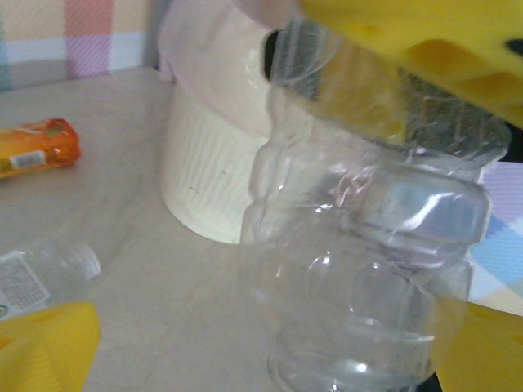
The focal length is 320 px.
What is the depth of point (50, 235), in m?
0.38
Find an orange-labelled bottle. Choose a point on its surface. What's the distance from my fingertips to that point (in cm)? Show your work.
Where the fingertips would meet: pixel (259, 318), depth ≈ 9.3 cm
Orange-labelled bottle: pixel (37, 147), depth ≈ 39.0 cm
Ahead = object depth - fingertip depth = 39.0 - 9.3 = 29.7 cm
Right of the fingertips ≈ -26.9 cm
Down from the fingertips ≈ -9.6 cm
Distance = √(ahead² + right² + down²) = √(29.7² + (-26.9)² + (-9.6)²) = 41.2 cm
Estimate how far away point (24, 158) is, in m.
0.38
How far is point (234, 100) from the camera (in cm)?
29.8
